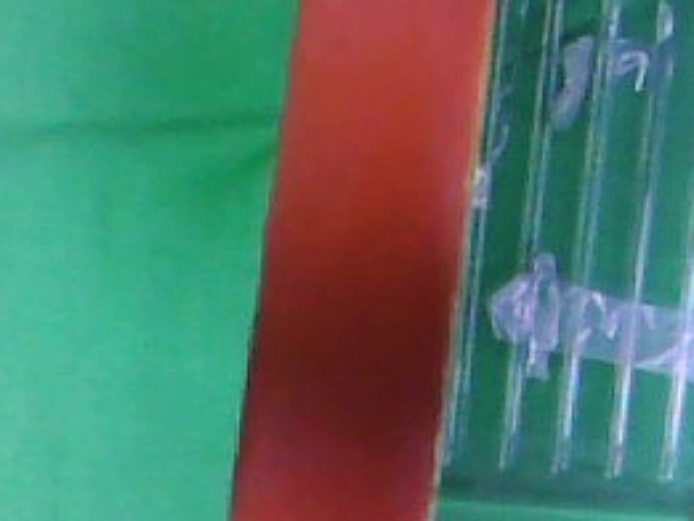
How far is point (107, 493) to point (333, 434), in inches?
6.2 inches.
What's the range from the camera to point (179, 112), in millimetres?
259 millimetres.
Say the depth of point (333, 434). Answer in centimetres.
13.2 centimetres.
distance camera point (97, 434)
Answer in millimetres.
275 millimetres.
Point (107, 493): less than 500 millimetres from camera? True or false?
True.
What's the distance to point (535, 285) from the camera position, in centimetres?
27.1 centimetres.
